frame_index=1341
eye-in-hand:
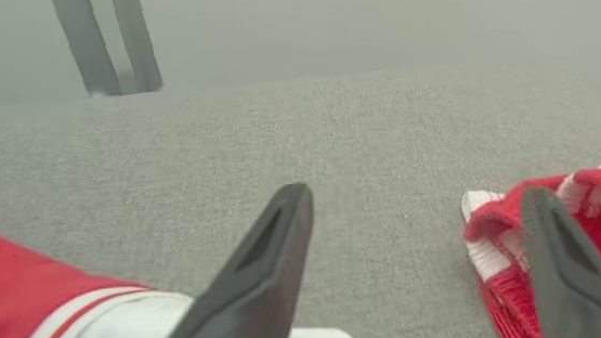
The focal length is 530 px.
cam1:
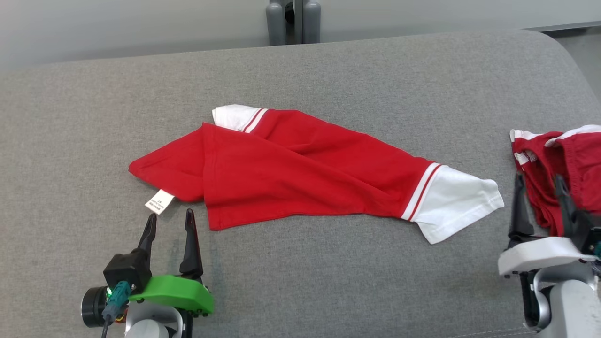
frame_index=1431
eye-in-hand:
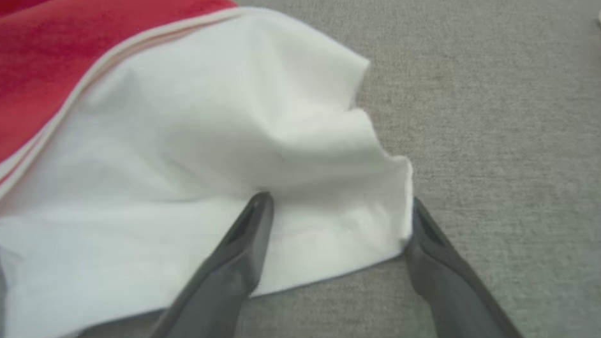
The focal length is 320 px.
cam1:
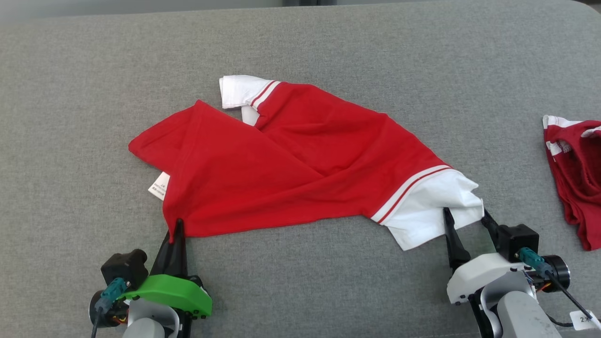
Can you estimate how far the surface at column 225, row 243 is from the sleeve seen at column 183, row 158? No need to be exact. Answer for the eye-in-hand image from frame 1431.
Estimated: 31 mm.
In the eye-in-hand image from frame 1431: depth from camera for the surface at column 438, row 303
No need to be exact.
The surface at column 438, row 303 sits about 71 mm away.
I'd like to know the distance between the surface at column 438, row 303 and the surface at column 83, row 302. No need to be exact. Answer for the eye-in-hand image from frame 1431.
roughly 96 mm
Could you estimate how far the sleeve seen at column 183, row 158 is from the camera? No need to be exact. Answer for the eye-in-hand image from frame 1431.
Close to 98 mm.
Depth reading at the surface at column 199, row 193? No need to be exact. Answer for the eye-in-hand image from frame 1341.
Roughly 297 mm.
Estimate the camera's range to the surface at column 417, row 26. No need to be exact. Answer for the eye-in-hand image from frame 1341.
I'd say 694 mm.
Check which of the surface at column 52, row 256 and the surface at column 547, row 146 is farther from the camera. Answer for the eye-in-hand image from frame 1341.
Looks like the surface at column 547, row 146.
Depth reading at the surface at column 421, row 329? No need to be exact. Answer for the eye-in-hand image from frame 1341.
Its depth is about 212 mm.
